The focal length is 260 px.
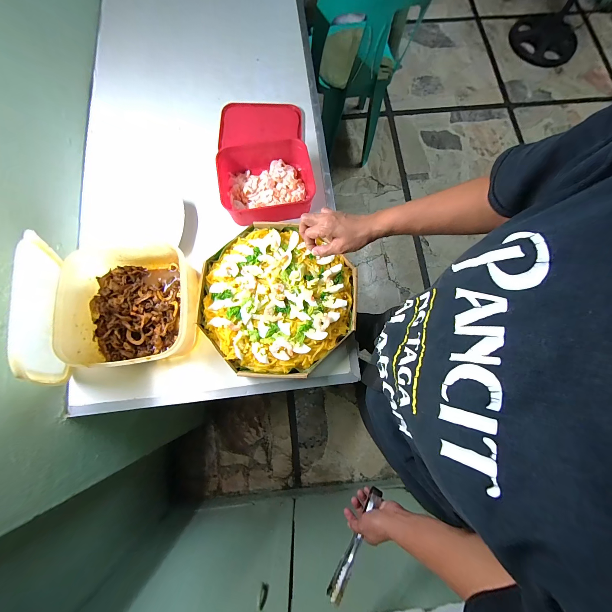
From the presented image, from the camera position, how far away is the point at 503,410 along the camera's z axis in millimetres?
176

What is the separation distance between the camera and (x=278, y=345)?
0.485 metres

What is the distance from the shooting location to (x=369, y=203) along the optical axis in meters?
1.418

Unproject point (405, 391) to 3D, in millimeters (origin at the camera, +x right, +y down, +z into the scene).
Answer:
(97, 82, 255)

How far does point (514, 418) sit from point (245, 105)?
0.806 meters

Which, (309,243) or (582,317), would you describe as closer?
(582,317)

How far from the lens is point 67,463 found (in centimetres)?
48.1

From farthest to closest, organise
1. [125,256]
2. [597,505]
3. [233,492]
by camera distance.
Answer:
[233,492], [125,256], [597,505]

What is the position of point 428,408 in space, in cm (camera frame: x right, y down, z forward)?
(10.2, 8.6, 22.1)

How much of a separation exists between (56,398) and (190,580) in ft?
1.726

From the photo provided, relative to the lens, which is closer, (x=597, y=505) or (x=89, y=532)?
(x=597, y=505)

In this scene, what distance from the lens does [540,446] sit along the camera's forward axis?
0.503 feet

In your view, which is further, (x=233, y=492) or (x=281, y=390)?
(x=233, y=492)

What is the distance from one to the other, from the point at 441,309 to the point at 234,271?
0.386m

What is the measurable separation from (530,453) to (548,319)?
0.083 meters

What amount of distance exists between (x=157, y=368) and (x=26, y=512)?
0.258 meters

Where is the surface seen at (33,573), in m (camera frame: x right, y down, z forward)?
(-0.677, 0.666, 0.656)

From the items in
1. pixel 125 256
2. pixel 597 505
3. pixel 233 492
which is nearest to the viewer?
pixel 597 505

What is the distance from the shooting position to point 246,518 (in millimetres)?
932

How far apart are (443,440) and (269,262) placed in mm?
418

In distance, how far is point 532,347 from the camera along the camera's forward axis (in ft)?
0.566

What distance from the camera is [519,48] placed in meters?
1.575

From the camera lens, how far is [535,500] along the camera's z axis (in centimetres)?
14.5
